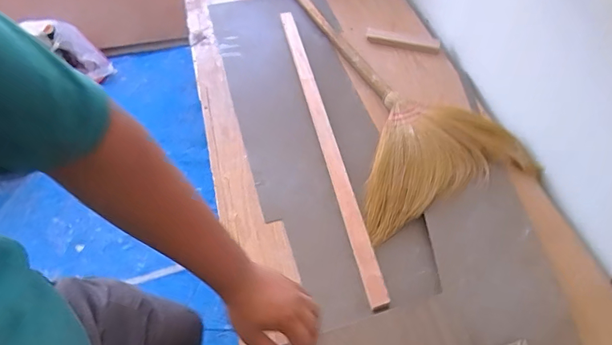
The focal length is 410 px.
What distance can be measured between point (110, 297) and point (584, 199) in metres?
1.79

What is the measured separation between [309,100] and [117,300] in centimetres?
54.0

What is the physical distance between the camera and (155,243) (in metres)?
0.46

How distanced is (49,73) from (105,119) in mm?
58

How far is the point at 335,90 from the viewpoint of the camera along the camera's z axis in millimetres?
996

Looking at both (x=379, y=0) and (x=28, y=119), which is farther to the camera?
(x=379, y=0)

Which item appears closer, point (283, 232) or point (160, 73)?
point (283, 232)

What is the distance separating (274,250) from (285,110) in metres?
0.37

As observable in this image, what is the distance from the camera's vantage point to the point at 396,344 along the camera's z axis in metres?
0.58

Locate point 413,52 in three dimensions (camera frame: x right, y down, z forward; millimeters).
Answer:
(272, -302, 1005)

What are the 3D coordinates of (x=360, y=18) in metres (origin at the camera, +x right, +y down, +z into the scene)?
(0.163, -0.450, 1.174)

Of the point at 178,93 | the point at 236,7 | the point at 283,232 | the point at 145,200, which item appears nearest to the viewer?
the point at 145,200

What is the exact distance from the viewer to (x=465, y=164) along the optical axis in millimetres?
766

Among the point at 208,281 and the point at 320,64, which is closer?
the point at 208,281

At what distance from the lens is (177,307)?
73.5 centimetres

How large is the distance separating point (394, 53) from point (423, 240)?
0.52m

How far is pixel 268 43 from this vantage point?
1.07 metres

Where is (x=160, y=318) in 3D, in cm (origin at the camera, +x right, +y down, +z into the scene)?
(-22.2, 22.5, 65.3)

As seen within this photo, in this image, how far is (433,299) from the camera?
0.61m

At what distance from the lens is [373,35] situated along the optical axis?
1.05m

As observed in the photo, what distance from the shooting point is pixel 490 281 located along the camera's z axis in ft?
2.04

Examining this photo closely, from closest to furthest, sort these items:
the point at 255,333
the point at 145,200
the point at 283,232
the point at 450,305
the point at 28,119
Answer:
the point at 28,119
the point at 145,200
the point at 255,333
the point at 450,305
the point at 283,232

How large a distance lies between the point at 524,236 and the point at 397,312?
25.8cm
